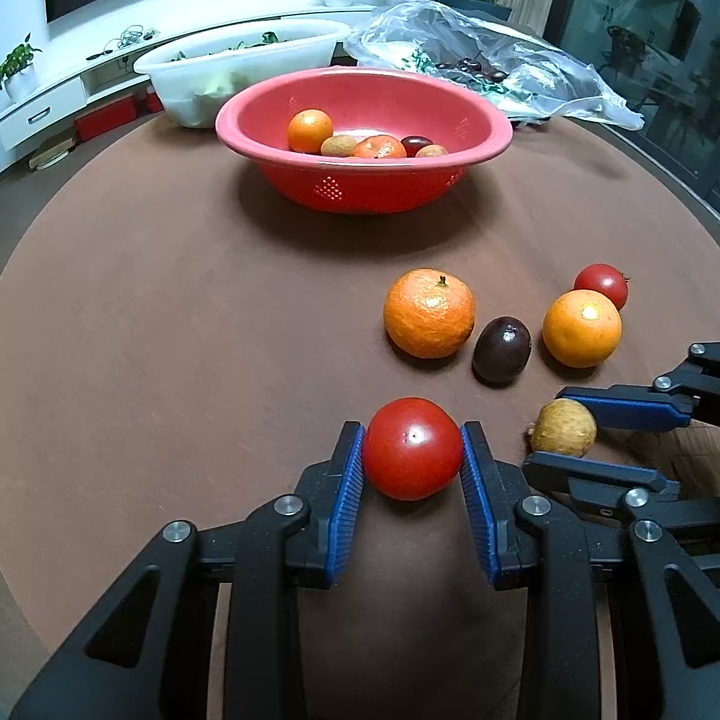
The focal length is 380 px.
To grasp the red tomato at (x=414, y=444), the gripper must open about 2.9cm.
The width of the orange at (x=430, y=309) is 3.8cm.
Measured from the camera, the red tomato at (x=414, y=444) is 9.9cm away.
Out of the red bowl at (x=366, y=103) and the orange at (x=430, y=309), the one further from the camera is the red bowl.
